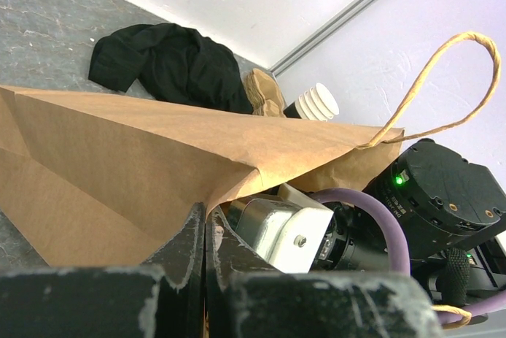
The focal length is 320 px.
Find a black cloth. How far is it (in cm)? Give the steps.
Pixel: (184, 67)
Edges: (93, 50), (239, 74)
Size in the image = sqrt((239 - 93)^2 + (74 - 50)^2) = 148 px
Physical size ≈ 28.6 cm
Distance = focal length * physical size / size in the image = 320 * 28.6 / 148 = 61.8 cm
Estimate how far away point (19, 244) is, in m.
0.33
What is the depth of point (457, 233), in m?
0.17
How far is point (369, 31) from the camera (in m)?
0.87
